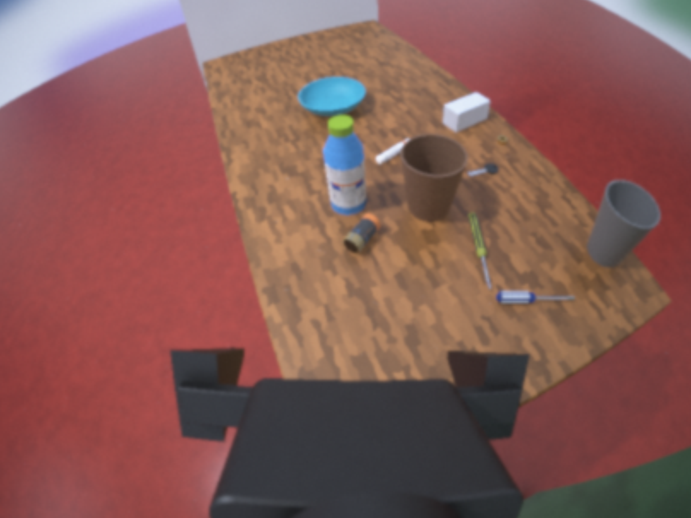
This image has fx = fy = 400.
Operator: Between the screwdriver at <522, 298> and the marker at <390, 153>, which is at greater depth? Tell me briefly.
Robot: The marker, I'd say.
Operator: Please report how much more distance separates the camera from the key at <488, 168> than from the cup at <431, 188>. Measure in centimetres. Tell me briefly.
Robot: Something like 11.5 cm.
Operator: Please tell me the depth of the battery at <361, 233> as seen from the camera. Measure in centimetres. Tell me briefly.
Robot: 49.9 cm, roughly.
